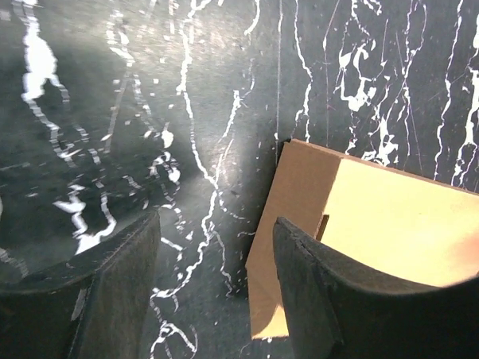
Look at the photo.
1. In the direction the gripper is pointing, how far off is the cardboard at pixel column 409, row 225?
Around 0.022 metres.
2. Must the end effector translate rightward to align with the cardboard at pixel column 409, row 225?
Yes.
